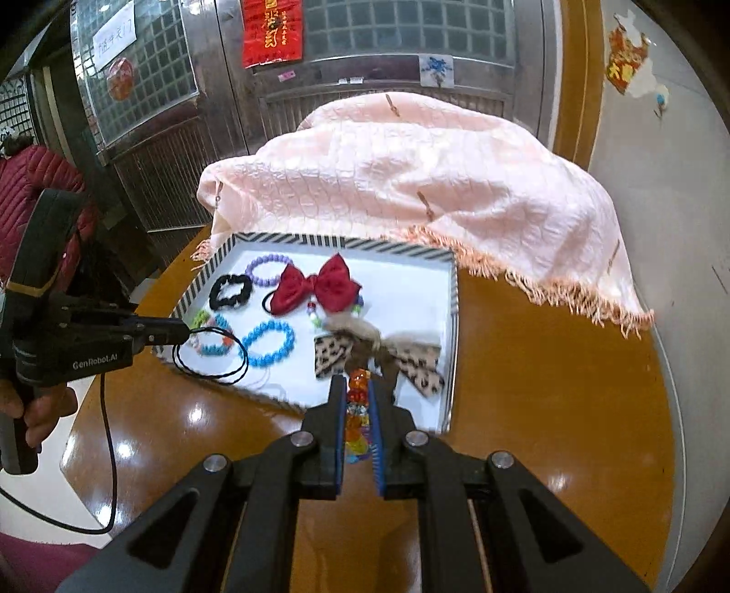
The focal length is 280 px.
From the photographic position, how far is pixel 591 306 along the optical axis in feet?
0.92

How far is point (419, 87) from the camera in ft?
1.53

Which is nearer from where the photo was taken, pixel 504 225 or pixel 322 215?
pixel 504 225

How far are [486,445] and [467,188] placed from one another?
313 millimetres

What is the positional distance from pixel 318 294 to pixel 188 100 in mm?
796

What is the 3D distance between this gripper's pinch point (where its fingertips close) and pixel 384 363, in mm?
130

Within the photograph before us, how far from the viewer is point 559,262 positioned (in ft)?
0.97

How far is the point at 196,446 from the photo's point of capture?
23.0 centimetres

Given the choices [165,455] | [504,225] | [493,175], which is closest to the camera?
[165,455]

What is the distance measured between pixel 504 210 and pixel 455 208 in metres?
0.09

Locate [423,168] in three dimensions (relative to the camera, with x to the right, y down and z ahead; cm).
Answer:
(11.0, -22.3, 38.5)

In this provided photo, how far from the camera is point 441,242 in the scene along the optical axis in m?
0.38

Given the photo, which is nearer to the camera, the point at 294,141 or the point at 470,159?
the point at 470,159

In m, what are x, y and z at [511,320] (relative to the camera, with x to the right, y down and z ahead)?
(0.189, 0.011, 0.296)

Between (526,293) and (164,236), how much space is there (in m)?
1.37

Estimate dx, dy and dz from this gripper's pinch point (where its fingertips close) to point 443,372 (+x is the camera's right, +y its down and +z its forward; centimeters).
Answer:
(8.8, 2.4, 13.0)

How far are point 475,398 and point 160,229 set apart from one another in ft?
4.41

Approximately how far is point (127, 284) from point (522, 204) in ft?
6.37

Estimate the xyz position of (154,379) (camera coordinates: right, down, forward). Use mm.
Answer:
(-252, 87, 284)

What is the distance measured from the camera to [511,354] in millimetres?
267

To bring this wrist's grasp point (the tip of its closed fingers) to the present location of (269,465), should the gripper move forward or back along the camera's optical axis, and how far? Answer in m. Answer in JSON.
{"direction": "back", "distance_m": 0.064}

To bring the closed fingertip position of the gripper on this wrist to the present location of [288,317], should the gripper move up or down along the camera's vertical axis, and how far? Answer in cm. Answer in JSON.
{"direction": "up", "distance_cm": 3.0}

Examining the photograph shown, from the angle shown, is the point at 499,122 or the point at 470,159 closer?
the point at 470,159

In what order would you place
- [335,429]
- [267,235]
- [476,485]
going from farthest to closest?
1. [267,235]
2. [335,429]
3. [476,485]

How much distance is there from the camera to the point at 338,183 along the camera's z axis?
0.38 meters

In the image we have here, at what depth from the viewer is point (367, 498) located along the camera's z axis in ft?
0.64

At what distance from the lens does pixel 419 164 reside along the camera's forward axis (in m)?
0.39
